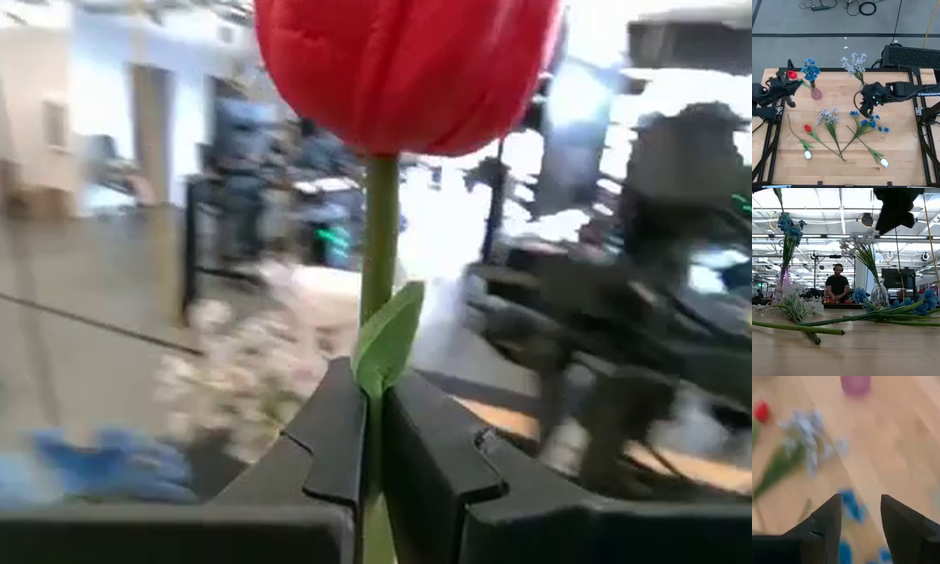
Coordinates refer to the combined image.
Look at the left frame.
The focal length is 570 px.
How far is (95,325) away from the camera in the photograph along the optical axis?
3396 millimetres

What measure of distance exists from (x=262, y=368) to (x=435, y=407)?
1.055 ft

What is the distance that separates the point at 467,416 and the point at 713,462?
35.25 inches

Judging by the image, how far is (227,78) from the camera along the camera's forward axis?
4.832 meters

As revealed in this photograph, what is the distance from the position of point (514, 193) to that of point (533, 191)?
0.441 ft

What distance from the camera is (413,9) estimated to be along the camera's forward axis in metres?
0.079

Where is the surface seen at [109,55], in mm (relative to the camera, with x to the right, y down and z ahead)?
(-2217, -1890, 4555)

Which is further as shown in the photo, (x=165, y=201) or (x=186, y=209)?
(x=165, y=201)

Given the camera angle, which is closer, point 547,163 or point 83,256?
point 547,163

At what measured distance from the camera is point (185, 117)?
483.0 cm

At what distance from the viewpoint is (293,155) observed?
4.825 meters

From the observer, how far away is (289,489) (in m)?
0.060

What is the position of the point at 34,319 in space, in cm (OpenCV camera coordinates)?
(-214.7, 23.5, 335.7)

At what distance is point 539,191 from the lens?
1.214 metres

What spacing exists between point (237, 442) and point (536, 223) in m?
1.017

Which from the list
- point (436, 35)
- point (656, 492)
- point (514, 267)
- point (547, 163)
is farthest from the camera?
point (514, 267)

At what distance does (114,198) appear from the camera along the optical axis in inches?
191.82
